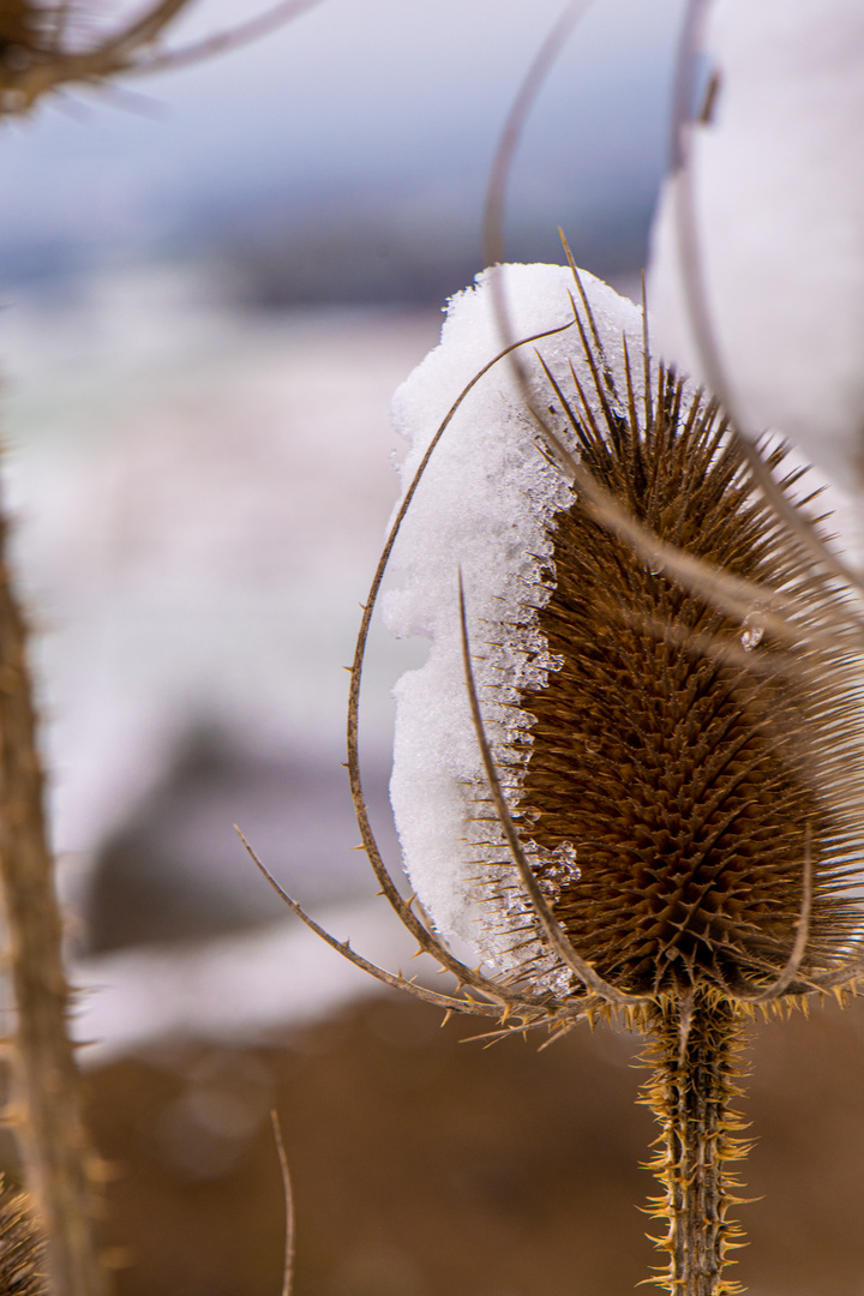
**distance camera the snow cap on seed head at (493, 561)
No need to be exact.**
5in

